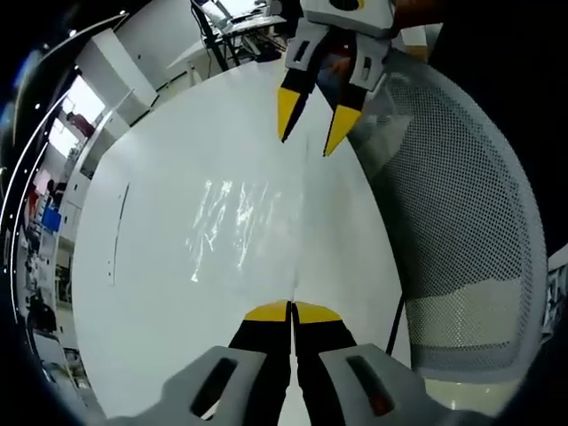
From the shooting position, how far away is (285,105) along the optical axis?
0.475ft

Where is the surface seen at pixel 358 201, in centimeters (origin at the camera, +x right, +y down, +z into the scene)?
(9.6, -1.7, 24.5)

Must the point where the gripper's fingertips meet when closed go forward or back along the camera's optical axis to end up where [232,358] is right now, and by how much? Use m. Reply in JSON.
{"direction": "back", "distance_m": 0.074}

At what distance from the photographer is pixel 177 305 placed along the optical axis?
0.24m

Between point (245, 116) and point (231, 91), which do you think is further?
point (231, 91)

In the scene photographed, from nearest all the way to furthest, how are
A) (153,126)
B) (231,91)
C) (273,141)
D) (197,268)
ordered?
(197,268), (273,141), (231,91), (153,126)

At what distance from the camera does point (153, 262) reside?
281 millimetres

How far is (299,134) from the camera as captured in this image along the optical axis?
0.32m

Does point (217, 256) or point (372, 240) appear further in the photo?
point (217, 256)

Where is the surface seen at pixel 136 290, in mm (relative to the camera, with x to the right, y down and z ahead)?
(-313, 159, 266)

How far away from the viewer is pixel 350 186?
255 mm

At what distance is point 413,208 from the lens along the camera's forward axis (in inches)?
8.38

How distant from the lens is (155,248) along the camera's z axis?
0.952 ft

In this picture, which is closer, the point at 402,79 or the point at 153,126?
the point at 402,79

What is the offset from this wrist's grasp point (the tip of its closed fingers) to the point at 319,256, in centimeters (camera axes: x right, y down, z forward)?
(4.2, 0.4, 10.3)

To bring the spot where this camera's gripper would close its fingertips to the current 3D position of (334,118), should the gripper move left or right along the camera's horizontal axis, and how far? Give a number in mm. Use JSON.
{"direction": "right", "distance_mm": 40}

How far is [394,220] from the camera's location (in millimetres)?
247

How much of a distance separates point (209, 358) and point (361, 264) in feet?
0.67

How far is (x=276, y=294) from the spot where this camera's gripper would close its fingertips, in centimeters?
10.9

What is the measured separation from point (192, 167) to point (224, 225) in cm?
17.2

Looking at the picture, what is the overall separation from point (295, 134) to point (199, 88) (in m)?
0.55

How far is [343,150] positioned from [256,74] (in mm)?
436

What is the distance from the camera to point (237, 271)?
24.3 cm

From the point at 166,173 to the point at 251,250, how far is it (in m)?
0.30

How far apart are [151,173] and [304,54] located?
0.46 meters

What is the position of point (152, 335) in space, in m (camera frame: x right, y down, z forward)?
(-0.254, 0.229, 0.222)

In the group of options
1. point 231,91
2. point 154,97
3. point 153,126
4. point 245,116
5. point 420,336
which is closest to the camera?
point 420,336
